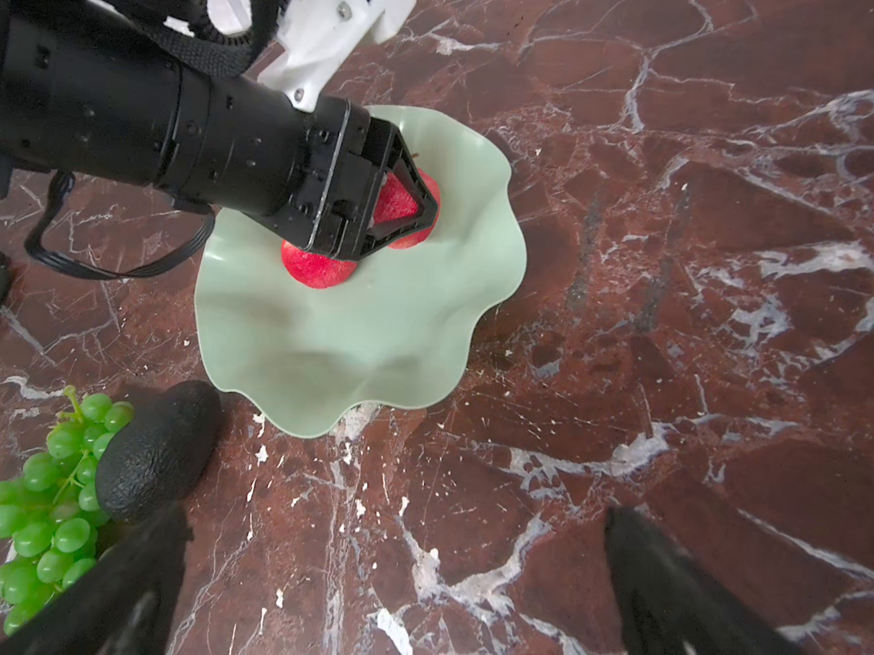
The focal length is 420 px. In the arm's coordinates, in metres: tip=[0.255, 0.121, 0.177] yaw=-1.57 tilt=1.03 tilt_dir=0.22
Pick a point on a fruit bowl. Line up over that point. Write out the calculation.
Fruit bowl: at (312, 351)
Going straight down, the gripper lands at: (488, 536)
Error right in the image ~ -0.113 m
Error up in the image ~ 0.112 m
Image right, in the arm's axes = (cos(yaw), sin(yaw)) = (cos(-1.57), sin(-1.57)) = (0.001, -1.000)
Image up, in the arm's axes = (-sin(yaw), cos(yaw)) = (1.000, 0.001)
Move = error right * image right + error up * image up = -0.113 * (0.001, -1.000) + 0.112 * (1.000, 0.001) = (0.112, 0.113) m
Goal = tip + move = (0.255, 0.121) + (0.112, 0.113) = (0.367, 0.234) m
Length of the move = sqrt(0.112**2 + 0.113**2) = 0.159 m
Lined up before moving (within 0.02 m)? 0.159 >= 0.02, so no
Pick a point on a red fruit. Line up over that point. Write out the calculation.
Red fruit: at (316, 271)
Going straight down, the gripper lands at: (488, 536)
Error right in the image ~ -0.098 m
Error up in the image ~ 0.157 m
Image right, in the arm's axes = (cos(yaw), sin(yaw)) = (cos(-1.57), sin(-1.57)) = (0.001, -1.000)
Image up, in the arm's axes = (-sin(yaw), cos(yaw)) = (1.000, 0.001)
Move = error right * image right + error up * image up = -0.098 * (0.001, -1.000) + 0.157 * (1.000, 0.001) = (0.157, 0.098) m
Goal = tip + move = (0.255, 0.121) + (0.157, 0.098) = (0.412, 0.219) m
Length of the move = sqrt(0.157**2 + 0.098**2) = 0.185 m
Lined up before moving (within 0.02 m)? 0.185 >= 0.02, so no
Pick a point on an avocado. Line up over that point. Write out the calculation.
Avocado: at (154, 457)
Going straight down, the gripper lands at: (488, 536)
Error right in the image ~ -0.197 m
Error up in the image ~ 0.043 m
Image right, in the arm's axes = (cos(yaw), sin(yaw)) = (cos(-1.57), sin(-1.57)) = (0.001, -1.000)
Image up, in the arm's axes = (-sin(yaw), cos(yaw)) = (1.000, 0.001)
Move = error right * image right + error up * image up = -0.197 * (0.001, -1.000) + 0.043 * (1.000, 0.001) = (0.043, 0.197) m
Goal = tip + move = (0.255, 0.121) + (0.043, 0.197) = (0.298, 0.318) m
Length of the move = sqrt(0.043**2 + 0.197**2) = 0.202 m
Lined up before moving (within 0.02 m)? 0.202 >= 0.02, so no
